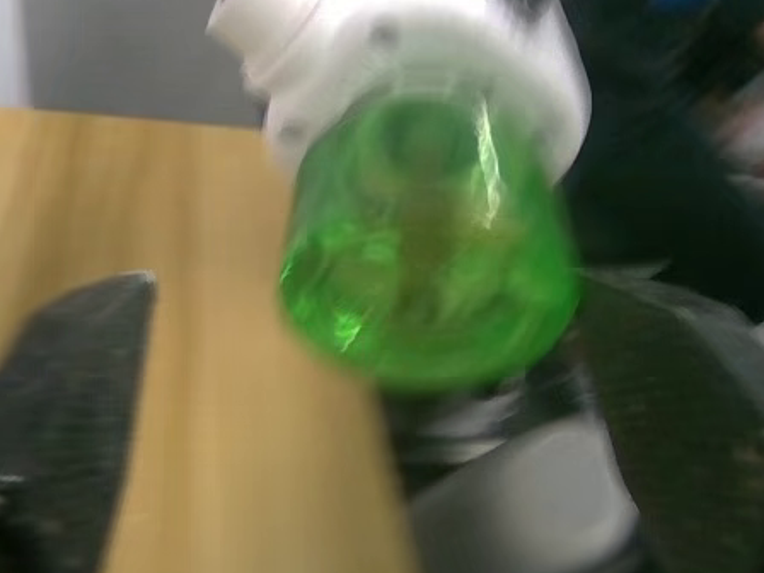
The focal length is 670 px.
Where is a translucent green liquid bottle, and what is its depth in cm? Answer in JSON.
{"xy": [430, 275], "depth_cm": 9.7}
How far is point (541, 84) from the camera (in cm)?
11.0
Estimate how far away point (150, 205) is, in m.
0.501
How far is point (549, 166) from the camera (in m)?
0.113
